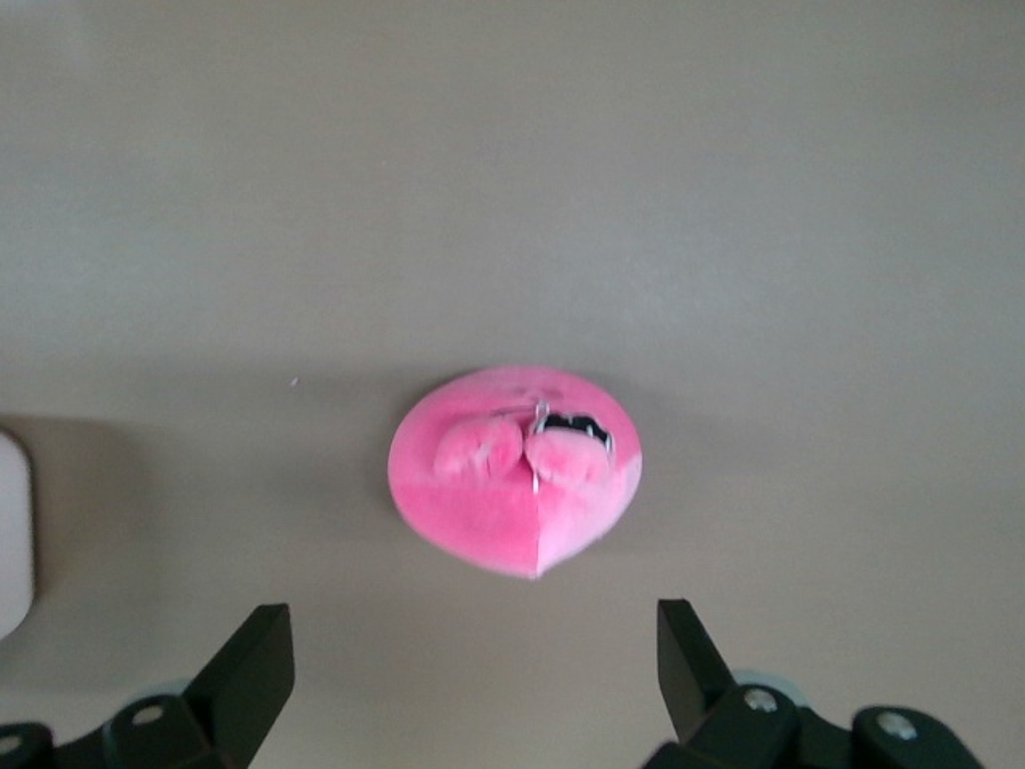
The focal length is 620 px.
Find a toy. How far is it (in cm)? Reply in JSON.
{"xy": [514, 465], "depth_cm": 38.8}
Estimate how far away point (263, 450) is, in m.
0.545
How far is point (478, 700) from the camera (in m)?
0.566
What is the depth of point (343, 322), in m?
0.532
